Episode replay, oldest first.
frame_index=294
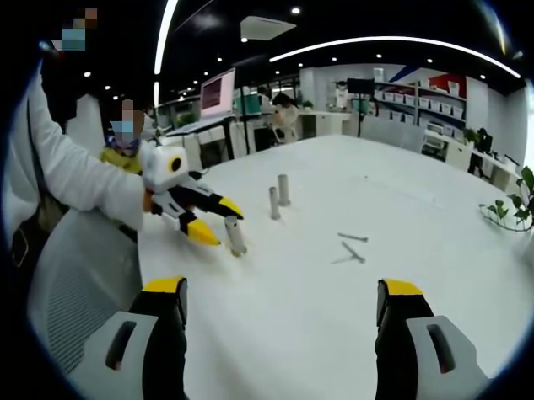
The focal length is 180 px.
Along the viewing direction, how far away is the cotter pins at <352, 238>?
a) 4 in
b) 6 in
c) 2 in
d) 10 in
d
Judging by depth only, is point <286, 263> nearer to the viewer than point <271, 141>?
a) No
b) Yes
b
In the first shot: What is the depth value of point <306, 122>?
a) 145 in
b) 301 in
a
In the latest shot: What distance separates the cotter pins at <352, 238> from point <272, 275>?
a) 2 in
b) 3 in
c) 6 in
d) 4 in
c
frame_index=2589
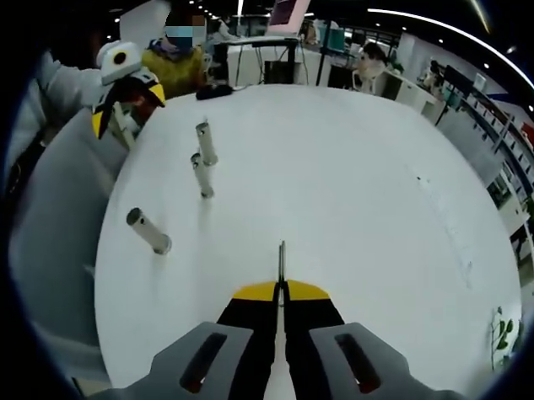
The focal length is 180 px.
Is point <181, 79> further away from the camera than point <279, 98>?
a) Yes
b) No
a
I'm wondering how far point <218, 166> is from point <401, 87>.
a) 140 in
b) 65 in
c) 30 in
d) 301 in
a
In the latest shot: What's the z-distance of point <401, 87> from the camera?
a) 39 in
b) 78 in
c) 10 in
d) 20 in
b
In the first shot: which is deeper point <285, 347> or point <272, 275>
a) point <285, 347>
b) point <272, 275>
b
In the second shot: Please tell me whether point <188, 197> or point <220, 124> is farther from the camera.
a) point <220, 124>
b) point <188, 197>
a
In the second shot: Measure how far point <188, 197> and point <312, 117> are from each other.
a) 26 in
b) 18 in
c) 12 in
c
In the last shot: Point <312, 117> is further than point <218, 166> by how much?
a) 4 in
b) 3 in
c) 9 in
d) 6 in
a
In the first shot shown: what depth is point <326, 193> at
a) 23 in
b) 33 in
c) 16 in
c
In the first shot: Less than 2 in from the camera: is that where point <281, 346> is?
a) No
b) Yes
a
